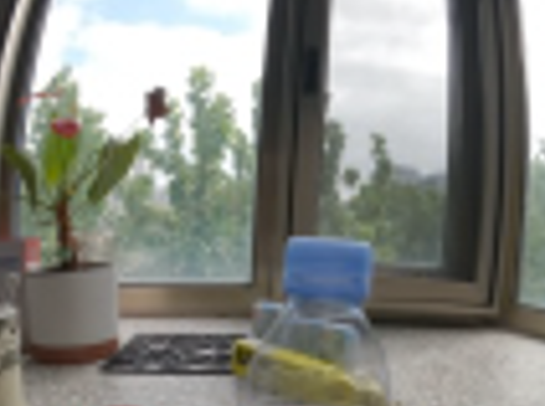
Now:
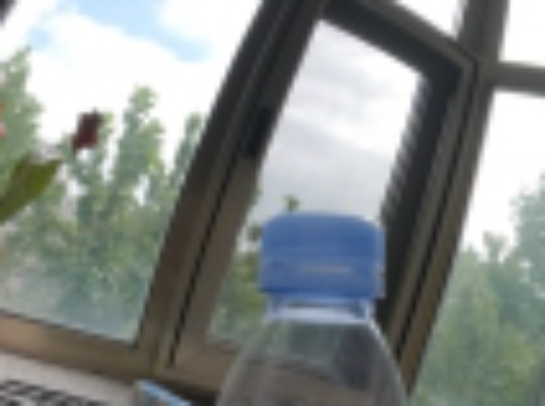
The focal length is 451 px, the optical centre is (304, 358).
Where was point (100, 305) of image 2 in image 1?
[211, 257]
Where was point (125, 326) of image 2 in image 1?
[240, 273]
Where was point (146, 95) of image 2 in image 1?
[203, 74]
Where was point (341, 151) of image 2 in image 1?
[394, 71]
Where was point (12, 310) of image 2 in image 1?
[130, 282]
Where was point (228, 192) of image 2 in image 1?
[300, 129]
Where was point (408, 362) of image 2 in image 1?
[509, 252]
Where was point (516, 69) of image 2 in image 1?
out of view
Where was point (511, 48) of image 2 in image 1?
out of view
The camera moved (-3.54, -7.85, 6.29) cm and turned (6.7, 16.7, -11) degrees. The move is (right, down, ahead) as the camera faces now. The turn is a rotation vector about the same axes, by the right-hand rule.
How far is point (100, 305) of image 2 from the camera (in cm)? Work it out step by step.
In image 1: (211, 257)
Lens distortion: too large to triangulate
Depth by eye ≈ 92.3 cm
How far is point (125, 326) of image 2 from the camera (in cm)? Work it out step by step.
In image 1: (240, 273)
Lens distortion: too large to triangulate
Depth by eye ≈ 95.8 cm
